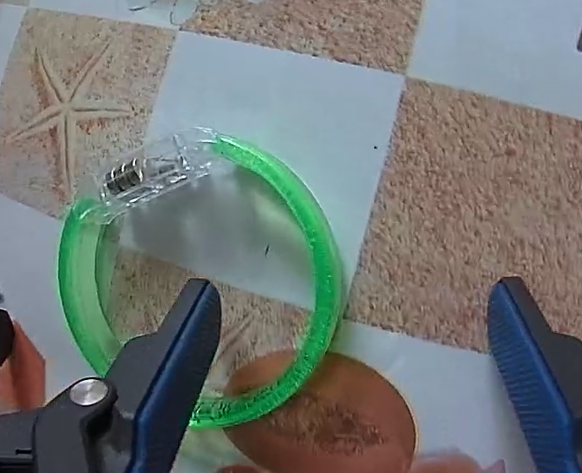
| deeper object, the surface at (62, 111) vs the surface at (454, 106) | surface at (62, 111) |
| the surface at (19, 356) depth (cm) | 15.8 |
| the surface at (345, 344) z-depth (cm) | 13.2 |
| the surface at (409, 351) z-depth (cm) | 12.9 |
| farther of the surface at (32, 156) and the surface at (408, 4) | surface at (32, 156) |
